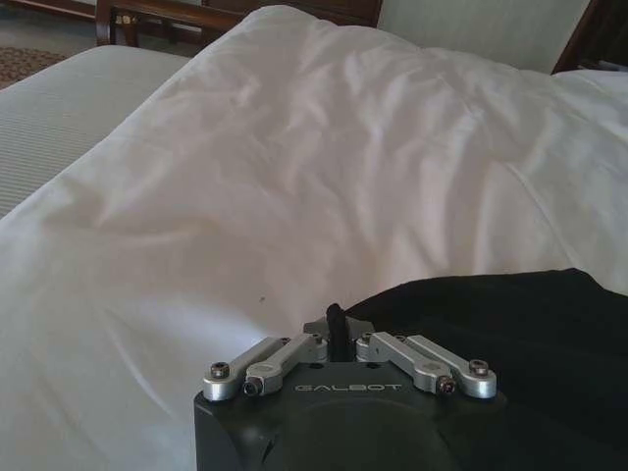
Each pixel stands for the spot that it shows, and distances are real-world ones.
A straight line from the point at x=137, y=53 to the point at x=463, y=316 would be 1235 millimetres long.
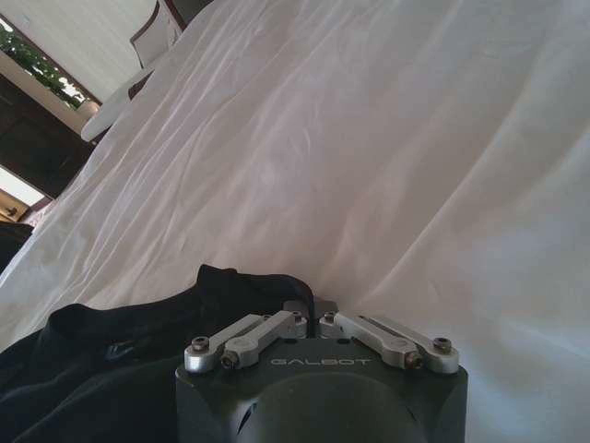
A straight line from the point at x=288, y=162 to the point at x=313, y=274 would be 121 millimetres long.
